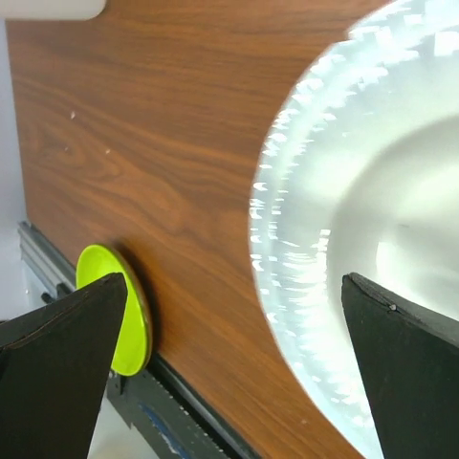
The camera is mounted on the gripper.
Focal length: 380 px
(1) Splitting the image down the middle, would the right piece hold more or less of the lime green plate at (98, 260) than the left piece?
Solution: less
(2) Which way should I slide the crop box to centre the white plate at (394, 179), right or left?
Solution: right
(3) If the camera wanted to lean toward the lime green plate at (98, 260), which way would it lean, right or left?
Solution: left
